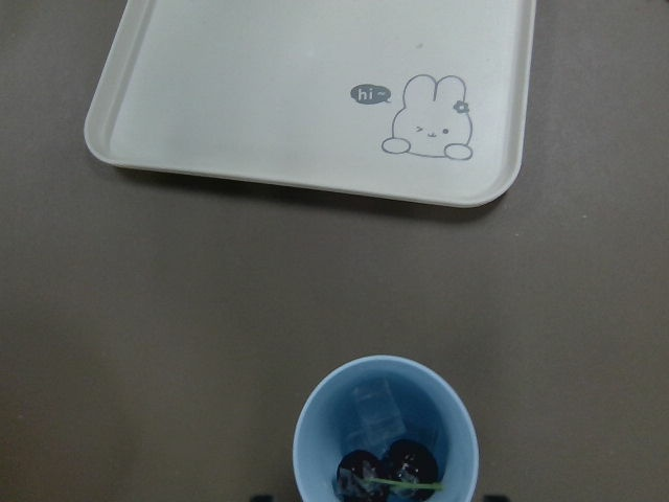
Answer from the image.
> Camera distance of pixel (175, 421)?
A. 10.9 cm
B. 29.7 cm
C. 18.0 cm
B. 29.7 cm
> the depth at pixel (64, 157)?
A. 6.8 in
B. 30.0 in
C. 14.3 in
C. 14.3 in
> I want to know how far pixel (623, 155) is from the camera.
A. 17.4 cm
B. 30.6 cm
B. 30.6 cm
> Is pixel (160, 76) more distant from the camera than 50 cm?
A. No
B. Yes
A. No
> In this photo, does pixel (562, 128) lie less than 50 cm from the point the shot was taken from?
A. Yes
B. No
A. Yes
